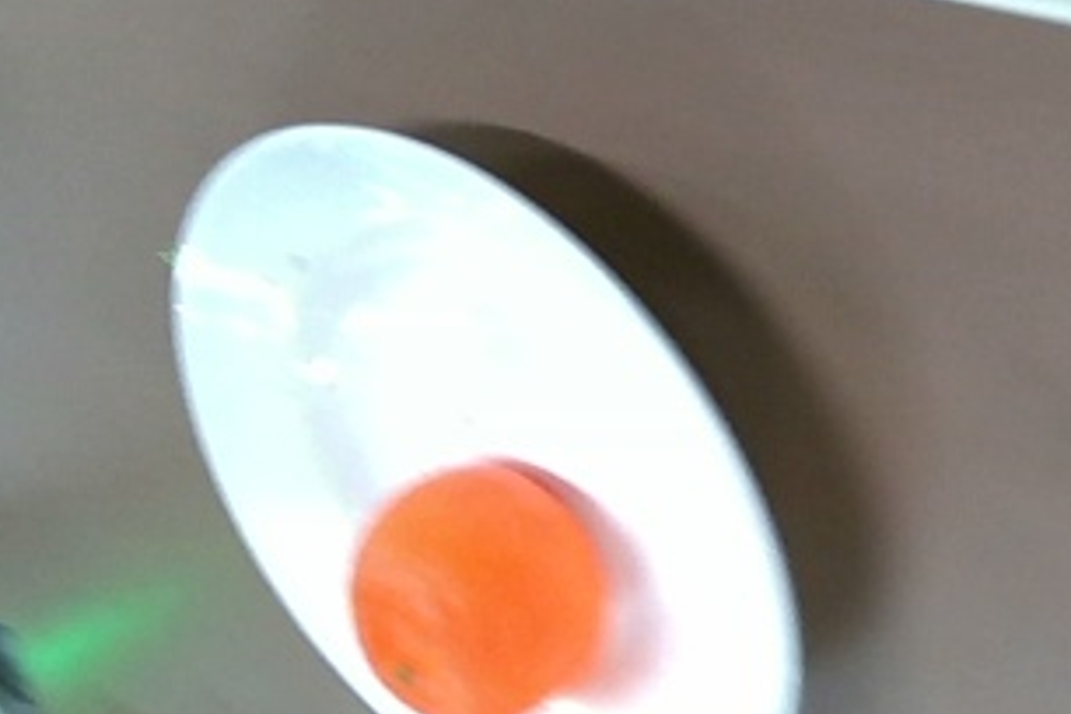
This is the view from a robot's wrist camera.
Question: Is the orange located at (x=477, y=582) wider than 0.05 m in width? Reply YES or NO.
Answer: YES.

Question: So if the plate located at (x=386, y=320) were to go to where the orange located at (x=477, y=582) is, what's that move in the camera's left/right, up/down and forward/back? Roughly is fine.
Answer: Right 0.03 m, down 0.07 m and back 0.04 m.

